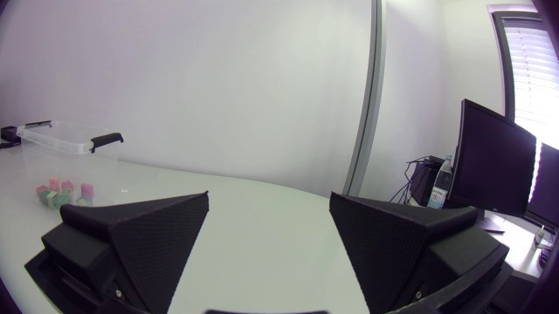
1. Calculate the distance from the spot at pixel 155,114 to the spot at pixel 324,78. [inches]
Approx. 29.5 in.
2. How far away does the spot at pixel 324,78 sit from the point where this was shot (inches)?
Approx. 33.6 in.
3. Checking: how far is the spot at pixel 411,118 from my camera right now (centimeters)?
Approx. 110.5 cm.
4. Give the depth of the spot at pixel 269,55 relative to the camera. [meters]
Approx. 0.769 m.
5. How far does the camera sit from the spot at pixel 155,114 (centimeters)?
Approx. 68.2 cm.
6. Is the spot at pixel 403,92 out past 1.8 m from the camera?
Nope.
